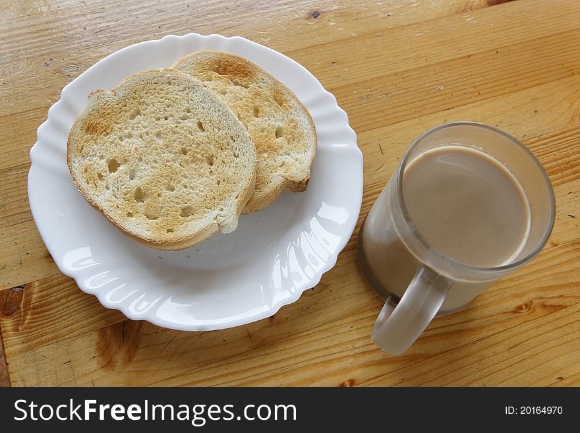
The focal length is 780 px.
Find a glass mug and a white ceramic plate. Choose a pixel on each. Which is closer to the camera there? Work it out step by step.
Glass mug: pixel (421, 260), depth ≈ 38.7 cm
White ceramic plate: pixel (218, 260), depth ≈ 44.9 cm
Depths: 38.7 < 44.9
Answer: glass mug
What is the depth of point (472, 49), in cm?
51.5
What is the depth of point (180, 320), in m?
0.42
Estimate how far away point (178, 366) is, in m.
0.44
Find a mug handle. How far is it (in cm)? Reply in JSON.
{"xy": [410, 312], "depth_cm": 37.7}
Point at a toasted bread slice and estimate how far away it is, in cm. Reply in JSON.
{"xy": [163, 159], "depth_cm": 44.6}
